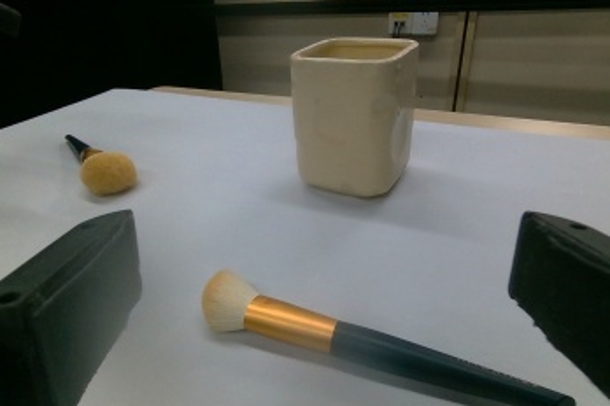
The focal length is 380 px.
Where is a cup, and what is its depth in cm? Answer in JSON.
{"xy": [353, 70], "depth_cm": 25.2}
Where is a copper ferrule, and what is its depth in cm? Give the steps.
Location: (284, 322)
Edge pixels: (248, 310), (329, 337)
Size in pixels = √((329 - 248)² + (337 - 310)²) = 85 px
Physical size ≈ 4.3 cm
Depth = focal length × physical size / size in pixels = 380 × 4.3 / 85 = 19.2 cm
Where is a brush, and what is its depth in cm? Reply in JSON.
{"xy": [239, 308], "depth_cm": 19.7}
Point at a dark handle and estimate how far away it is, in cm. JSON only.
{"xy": [361, 345], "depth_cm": 17.7}
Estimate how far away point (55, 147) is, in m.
0.462
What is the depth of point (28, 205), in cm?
34.2
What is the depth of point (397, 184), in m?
0.323
